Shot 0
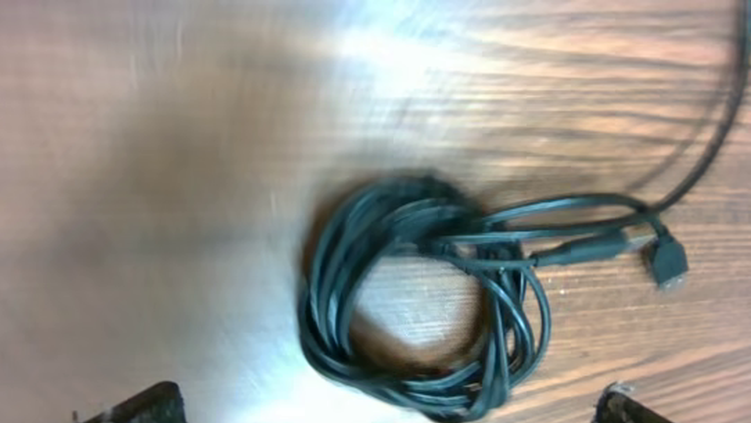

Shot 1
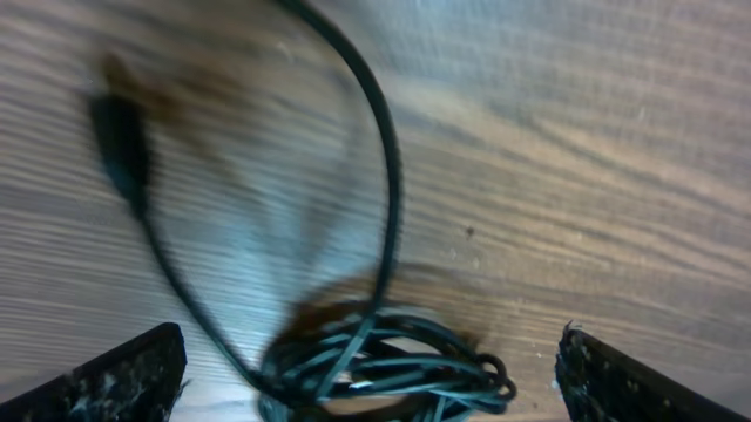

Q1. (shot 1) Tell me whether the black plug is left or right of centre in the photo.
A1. left

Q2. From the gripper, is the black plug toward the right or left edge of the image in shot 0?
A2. right

